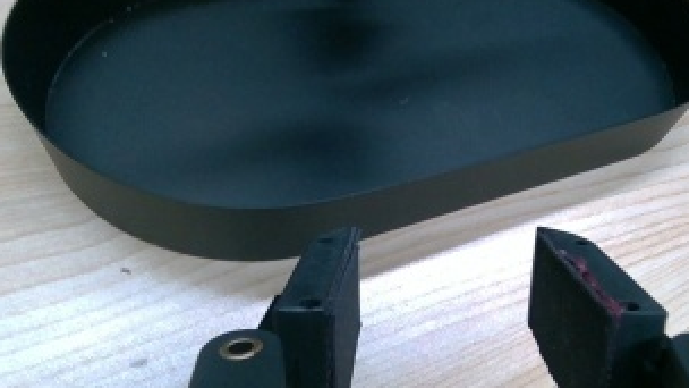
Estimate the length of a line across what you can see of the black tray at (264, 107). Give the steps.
True span ≈ 24.4 cm
Opposite edges: (26, 113), (681, 113)
Span in the image = 681 - 26 = 655 px
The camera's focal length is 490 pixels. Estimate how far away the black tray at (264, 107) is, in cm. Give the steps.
Distance from the camera = focal length * true span / span in the image = 490 * 24.4 / 655 = 18.3 cm
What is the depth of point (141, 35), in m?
0.205
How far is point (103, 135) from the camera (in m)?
0.175
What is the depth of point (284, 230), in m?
0.148
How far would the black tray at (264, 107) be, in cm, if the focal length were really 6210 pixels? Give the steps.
Distance from the camera = focal length * true span / span in the image = 6210 * 24.4 / 655 = 231.3 cm
